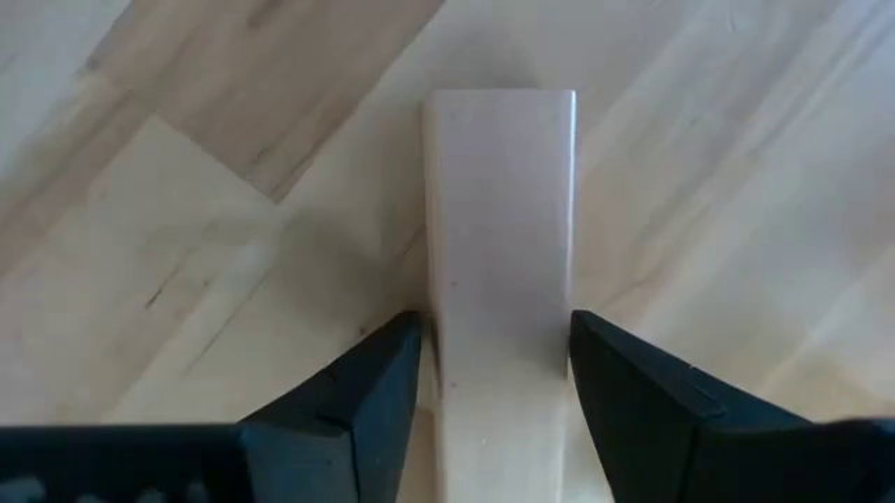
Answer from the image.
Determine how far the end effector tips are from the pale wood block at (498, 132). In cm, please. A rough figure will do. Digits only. 5
